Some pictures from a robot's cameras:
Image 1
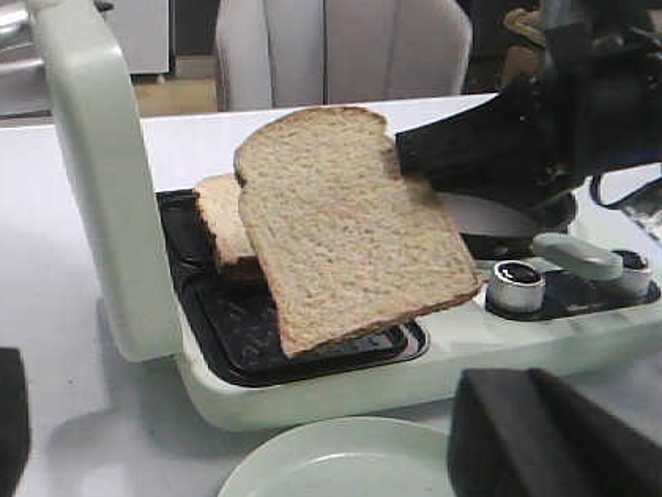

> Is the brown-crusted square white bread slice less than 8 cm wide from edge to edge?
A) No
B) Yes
A
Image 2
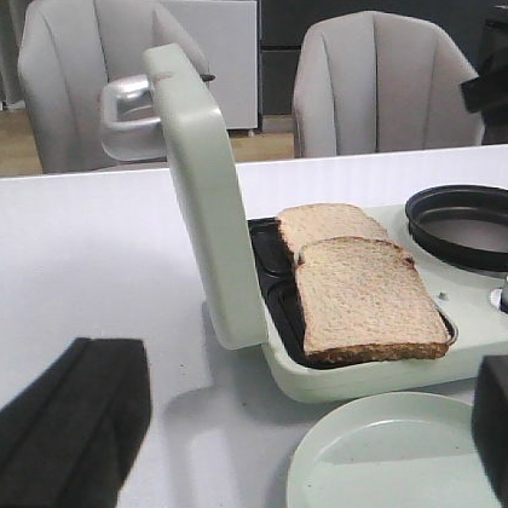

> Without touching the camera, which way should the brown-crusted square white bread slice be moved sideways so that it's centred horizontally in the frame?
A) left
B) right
A
